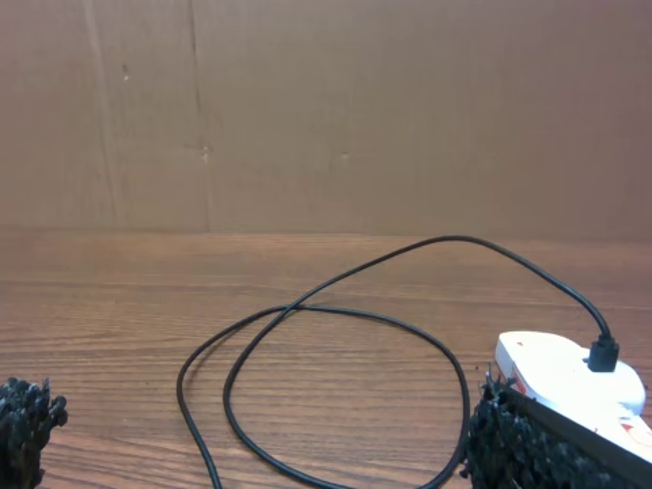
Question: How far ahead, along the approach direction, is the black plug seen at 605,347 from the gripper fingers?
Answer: 15.2 cm

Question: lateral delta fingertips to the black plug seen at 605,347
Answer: right: 21.3 cm

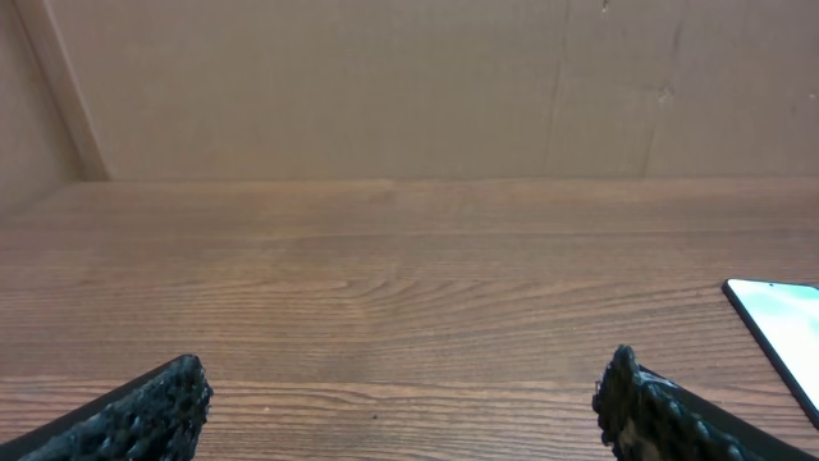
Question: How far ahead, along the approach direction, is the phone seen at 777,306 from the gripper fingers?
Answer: 21.4 cm

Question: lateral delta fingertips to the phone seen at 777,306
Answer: right: 31.0 cm

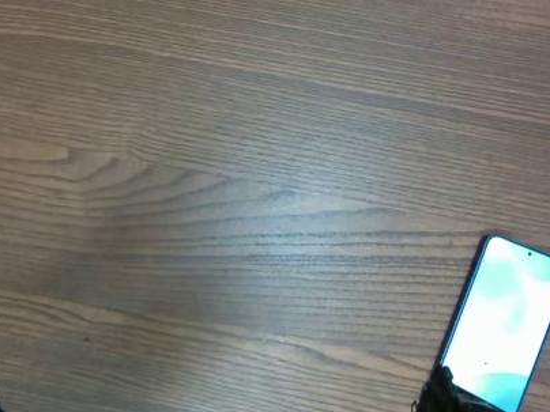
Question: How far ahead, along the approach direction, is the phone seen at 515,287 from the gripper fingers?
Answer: 24.0 cm

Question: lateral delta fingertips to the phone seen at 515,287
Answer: right: 24.8 cm

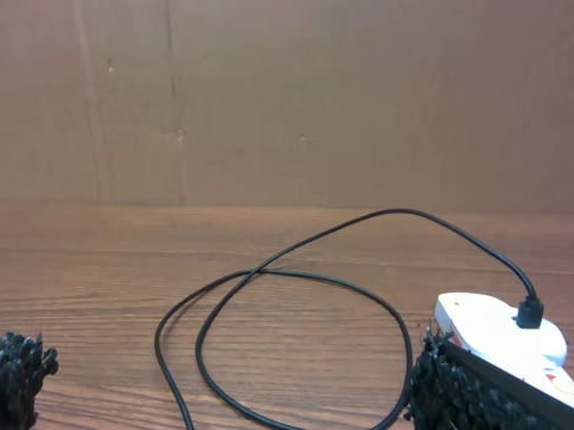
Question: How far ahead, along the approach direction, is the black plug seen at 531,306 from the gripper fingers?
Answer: 15.2 cm

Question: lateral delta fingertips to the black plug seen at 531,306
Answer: right: 21.3 cm

